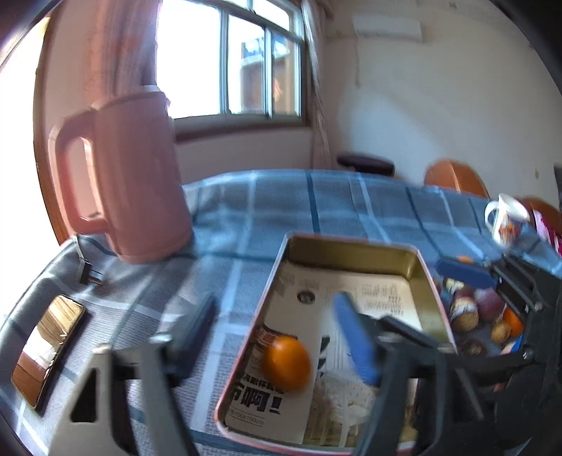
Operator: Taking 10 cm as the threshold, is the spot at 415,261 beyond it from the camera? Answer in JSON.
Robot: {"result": true}
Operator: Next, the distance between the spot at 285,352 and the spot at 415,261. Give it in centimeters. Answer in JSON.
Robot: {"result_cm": 16.5}
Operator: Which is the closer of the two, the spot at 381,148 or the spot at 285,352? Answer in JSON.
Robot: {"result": "spot at 285,352"}
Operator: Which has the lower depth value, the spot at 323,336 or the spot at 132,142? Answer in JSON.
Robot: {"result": "spot at 323,336"}
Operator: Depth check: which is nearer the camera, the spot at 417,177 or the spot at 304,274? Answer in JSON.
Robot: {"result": "spot at 304,274"}
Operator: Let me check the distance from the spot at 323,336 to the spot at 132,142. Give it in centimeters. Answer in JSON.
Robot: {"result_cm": 29.1}
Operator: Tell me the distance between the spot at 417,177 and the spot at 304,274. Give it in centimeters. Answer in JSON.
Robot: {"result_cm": 244.4}
